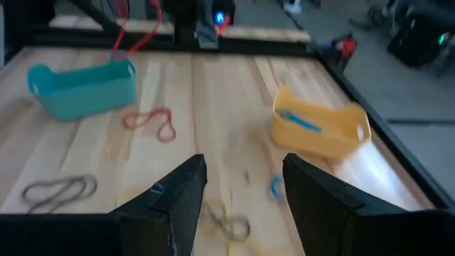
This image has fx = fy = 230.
1. Panning which way, right or left, would be a mistake if you want the teal basket @ (76, 93) centred in the shot?
right
2. Suppose the photo fades out column by column, beginning on the left. Is the teal basket @ (76, 93) gone before the middle of the picture?
yes
